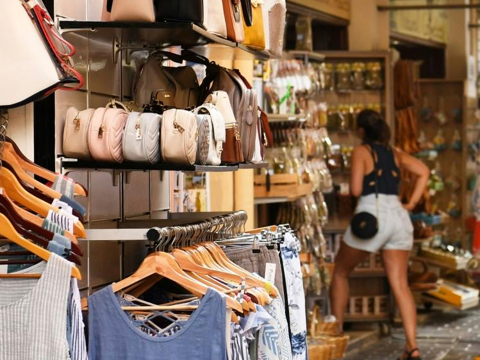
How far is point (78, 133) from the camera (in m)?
4.602
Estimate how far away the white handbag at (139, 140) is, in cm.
478.5
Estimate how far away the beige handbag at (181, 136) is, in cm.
484.0
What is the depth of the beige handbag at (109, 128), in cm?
464.1
